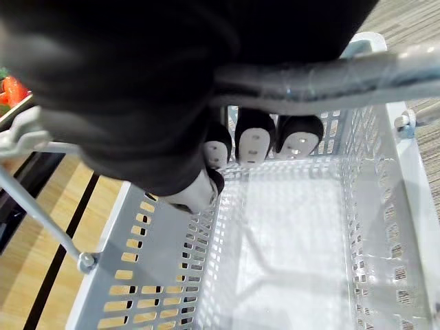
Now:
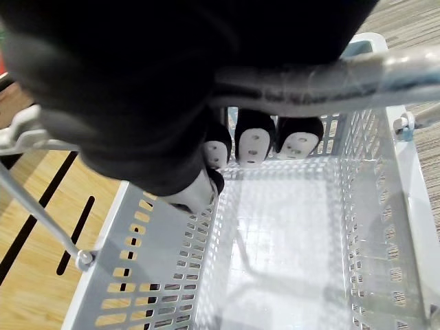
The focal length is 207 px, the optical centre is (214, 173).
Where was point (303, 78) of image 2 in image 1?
on the gripper
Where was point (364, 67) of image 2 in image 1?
on the gripper
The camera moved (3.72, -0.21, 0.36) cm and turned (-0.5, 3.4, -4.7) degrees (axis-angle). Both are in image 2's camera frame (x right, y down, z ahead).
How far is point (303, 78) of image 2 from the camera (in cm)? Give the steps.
Match in image 1: it moves with the camera, so can't triangulate
Depth: about 5.9 cm
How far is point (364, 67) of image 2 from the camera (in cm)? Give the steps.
Match in image 1: it moves with the camera, so can't triangulate
Depth: about 5.5 cm
